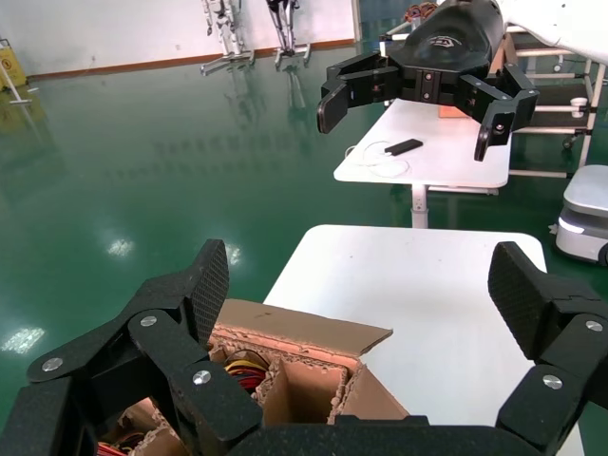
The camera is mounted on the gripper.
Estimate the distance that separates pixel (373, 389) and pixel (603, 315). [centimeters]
32.5cm.
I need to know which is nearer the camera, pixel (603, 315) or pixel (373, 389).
Pixel (603, 315).
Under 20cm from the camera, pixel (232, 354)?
No.
